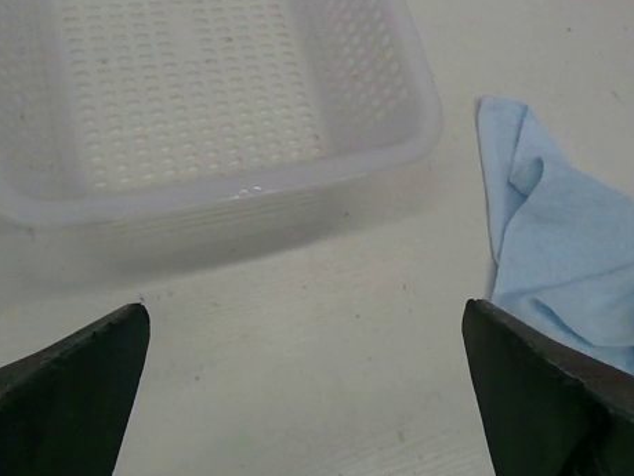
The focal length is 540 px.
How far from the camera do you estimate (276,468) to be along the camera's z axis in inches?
13.77

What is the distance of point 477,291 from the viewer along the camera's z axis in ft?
1.38

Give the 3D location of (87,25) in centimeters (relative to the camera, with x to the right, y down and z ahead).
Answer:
(-17.2, -15.9, 40.1)

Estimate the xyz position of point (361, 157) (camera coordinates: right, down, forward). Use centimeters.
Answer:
(2.6, -4.7, 31.3)

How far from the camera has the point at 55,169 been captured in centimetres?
35.5

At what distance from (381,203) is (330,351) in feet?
0.40

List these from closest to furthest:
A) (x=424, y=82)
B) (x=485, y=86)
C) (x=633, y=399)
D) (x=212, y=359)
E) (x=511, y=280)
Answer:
(x=633, y=399)
(x=424, y=82)
(x=212, y=359)
(x=511, y=280)
(x=485, y=86)

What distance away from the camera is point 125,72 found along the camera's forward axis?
399 millimetres

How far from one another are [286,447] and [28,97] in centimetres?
27.3

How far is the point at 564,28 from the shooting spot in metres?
0.53

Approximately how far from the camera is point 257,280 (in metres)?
0.38

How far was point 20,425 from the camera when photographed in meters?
0.09

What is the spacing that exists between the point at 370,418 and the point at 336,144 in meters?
0.20

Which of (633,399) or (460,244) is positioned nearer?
(633,399)

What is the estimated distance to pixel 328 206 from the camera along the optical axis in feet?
1.34

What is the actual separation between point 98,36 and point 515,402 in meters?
0.40

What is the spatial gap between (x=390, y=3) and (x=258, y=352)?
0.25 m

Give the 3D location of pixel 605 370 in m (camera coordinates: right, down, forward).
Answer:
(0.051, 0.024, 0.094)

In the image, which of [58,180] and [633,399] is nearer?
[633,399]

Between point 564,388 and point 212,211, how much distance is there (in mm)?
324

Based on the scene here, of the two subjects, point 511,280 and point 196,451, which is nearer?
point 196,451

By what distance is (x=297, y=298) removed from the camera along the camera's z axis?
15.12 inches

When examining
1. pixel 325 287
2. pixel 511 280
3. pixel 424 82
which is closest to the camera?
pixel 424 82
